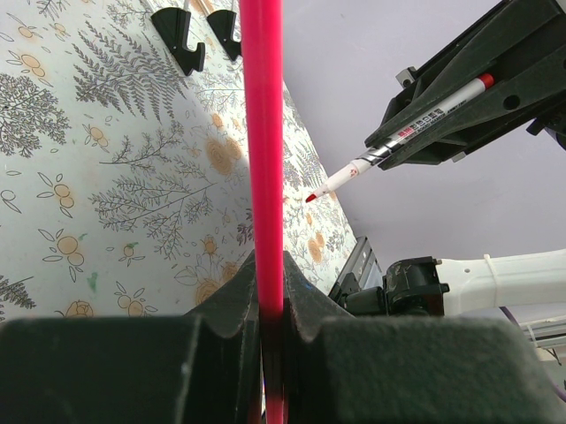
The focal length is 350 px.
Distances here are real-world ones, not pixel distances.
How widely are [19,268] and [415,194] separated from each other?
0.703 meters

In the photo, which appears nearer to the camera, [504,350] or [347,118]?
[504,350]

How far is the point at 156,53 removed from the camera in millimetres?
365

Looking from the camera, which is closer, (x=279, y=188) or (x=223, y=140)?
(x=279, y=188)

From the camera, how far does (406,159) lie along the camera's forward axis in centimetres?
22.4

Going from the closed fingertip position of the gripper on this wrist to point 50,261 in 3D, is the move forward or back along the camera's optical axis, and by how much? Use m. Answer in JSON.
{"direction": "forward", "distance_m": 0.050}

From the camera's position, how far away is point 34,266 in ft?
0.629

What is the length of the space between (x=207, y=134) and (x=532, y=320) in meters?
0.741

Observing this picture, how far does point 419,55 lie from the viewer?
66.4cm

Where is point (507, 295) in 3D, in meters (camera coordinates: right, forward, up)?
(0.288, 0.427, -0.100)

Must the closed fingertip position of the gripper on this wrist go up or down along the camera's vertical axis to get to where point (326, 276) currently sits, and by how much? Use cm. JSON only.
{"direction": "down", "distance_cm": 7.6}

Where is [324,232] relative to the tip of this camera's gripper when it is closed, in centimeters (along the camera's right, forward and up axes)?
(8.4, 44.5, -1.2)

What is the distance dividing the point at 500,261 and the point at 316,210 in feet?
0.923

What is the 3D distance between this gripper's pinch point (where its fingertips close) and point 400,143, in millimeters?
110

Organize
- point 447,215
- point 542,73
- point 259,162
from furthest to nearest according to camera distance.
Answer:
point 447,215 → point 542,73 → point 259,162

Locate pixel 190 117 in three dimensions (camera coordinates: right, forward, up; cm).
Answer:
(-9.3, 37.8, 10.7)

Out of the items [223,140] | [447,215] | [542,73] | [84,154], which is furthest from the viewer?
[447,215]

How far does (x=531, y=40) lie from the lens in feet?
0.648

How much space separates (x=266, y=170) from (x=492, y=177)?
0.744m

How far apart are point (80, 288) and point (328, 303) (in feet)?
0.590

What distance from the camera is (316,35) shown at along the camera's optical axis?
0.723 m

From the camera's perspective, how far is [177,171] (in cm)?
32.5

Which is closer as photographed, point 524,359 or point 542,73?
point 524,359

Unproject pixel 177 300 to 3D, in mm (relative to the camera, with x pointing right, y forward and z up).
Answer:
(-77, 269, -66)

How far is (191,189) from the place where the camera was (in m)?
0.334

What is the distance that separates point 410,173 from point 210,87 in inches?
18.53

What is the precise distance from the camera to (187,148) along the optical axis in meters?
0.352
